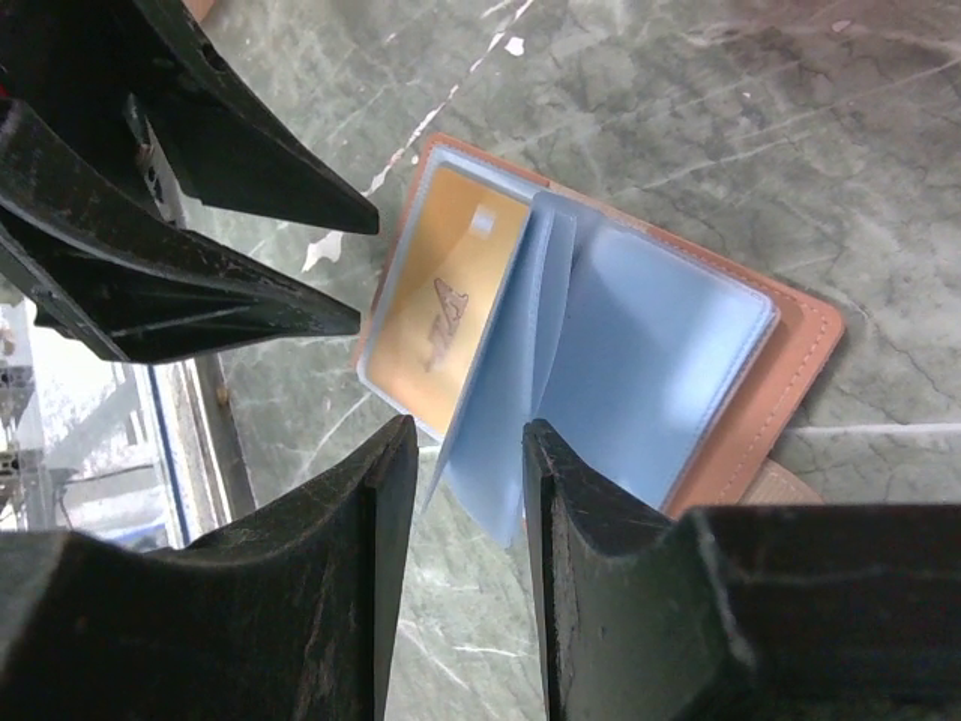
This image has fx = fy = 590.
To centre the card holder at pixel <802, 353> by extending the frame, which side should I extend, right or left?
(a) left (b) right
(b) right
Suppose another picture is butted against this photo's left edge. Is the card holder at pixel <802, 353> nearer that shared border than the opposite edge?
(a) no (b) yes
(a) no
